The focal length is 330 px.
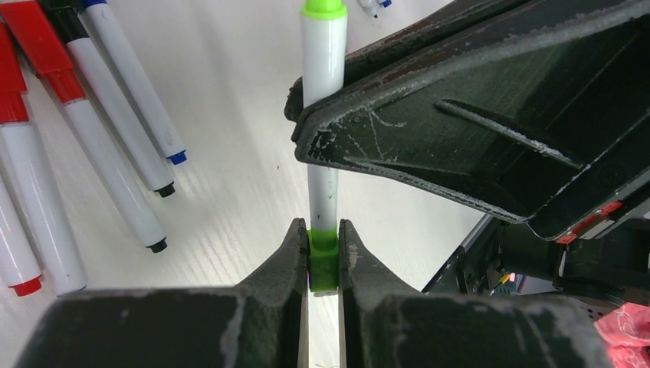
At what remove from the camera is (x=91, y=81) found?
0.134m

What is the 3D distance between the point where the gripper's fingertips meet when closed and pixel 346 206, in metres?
0.094

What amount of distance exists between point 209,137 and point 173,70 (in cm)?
3.6

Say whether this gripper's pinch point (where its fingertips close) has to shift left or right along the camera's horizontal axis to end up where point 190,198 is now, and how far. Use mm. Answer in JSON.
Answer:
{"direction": "left", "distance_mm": 69}

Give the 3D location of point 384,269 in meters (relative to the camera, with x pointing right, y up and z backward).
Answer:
(0.015, -0.023, -0.090)

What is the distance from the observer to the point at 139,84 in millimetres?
147

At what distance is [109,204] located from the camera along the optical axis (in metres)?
0.145

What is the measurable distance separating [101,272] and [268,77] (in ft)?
0.428

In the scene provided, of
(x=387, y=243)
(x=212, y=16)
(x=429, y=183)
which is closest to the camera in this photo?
(x=429, y=183)

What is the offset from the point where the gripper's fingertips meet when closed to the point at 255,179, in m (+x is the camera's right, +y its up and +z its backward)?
(-0.041, 0.022, -0.043)

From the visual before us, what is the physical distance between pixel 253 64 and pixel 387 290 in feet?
0.516

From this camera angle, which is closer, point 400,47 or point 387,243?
point 400,47

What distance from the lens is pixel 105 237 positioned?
0.472 ft

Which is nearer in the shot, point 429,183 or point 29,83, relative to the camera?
point 429,183

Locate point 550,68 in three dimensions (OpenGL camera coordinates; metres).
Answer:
(0.056, 0.030, -0.084)

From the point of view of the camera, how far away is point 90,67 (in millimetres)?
132

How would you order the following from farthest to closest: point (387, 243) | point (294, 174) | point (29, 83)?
point (387, 243) > point (294, 174) > point (29, 83)

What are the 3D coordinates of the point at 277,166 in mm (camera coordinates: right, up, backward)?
(-32, 11, -202)

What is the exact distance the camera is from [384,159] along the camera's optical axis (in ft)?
0.297

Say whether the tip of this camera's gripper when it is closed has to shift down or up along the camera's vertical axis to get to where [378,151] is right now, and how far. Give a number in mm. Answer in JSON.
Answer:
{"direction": "up", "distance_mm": 27}

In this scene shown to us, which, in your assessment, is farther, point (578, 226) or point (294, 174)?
point (294, 174)

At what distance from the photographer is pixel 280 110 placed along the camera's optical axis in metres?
0.201

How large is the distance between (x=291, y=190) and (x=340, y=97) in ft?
0.453

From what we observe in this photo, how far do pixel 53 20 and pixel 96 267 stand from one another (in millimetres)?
100

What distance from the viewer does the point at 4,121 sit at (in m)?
0.117

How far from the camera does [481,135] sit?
95 millimetres

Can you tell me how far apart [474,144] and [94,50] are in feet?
0.488
